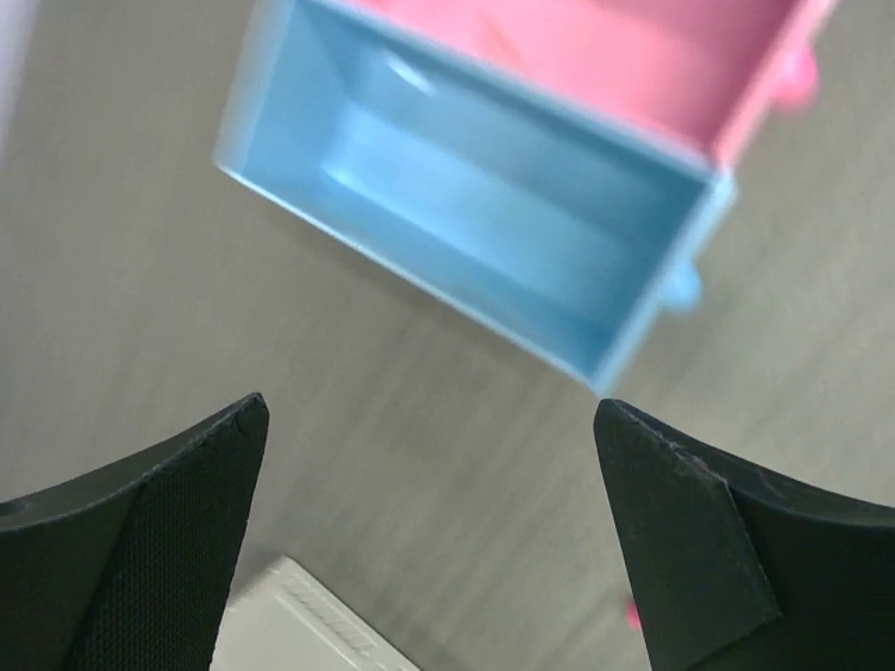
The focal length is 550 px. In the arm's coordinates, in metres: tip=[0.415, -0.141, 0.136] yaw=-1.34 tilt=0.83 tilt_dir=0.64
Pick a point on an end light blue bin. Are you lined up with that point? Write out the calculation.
End light blue bin: at (548, 220)
Where the gripper would land, going straight down: (537, 346)
Error right in the image ≈ 0.005 m
Error up in the image ≈ 0.057 m
Image right, in the arm's axes = (cos(yaw), sin(yaw)) = (cos(-1.34), sin(-1.34)) = (0.229, -0.973)
Image up, in the arm's axes = (-sin(yaw), cos(yaw)) = (0.973, 0.229)
Move = error right × image right + error up × image up = 0.005 × (0.229, -0.973) + 0.057 × (0.973, 0.229) = (0.057, 0.008) m
New position = tip + move = (0.415, -0.141) + (0.057, 0.008) = (0.472, -0.133) m
Length of the move = √(0.057² + 0.008²) = 0.058 m
Lined up (within 0.02 m)? 0.058 ≥ 0.02, so no
